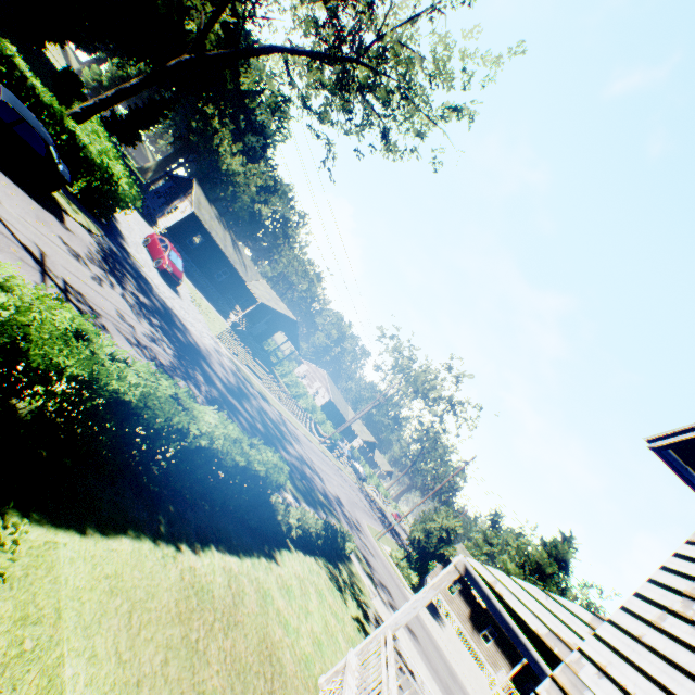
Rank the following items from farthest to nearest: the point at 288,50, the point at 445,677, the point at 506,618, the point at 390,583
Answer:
the point at 390,583 > the point at 445,677 > the point at 288,50 > the point at 506,618

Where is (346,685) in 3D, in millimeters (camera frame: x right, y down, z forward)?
(-11, 6654, 6836)

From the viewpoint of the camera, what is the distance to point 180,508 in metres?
7.74

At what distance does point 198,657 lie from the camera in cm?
550

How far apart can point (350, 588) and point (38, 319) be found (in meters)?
15.6

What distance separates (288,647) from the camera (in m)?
7.89

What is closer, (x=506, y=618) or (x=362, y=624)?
(x=506, y=618)

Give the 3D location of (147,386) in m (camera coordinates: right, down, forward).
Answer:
(-3.27, 0.63, 5.67)

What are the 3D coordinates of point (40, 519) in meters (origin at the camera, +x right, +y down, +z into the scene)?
(-4.15, 2.33, 4.70)

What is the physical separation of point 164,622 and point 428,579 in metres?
43.6

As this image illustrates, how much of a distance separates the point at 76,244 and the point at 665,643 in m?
17.5

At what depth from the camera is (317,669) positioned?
8383mm

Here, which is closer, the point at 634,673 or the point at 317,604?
the point at 634,673

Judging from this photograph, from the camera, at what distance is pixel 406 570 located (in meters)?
30.4

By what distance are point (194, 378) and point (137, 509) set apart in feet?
29.6

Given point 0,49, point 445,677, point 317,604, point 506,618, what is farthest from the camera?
point 445,677

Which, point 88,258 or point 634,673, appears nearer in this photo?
point 634,673

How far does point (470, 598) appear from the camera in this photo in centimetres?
3838

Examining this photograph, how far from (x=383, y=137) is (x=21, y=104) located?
17.4m

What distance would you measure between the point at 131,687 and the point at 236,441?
189 inches

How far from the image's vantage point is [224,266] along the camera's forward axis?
39.8m

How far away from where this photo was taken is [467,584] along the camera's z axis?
39125 millimetres

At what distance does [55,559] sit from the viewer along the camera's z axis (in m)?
4.52
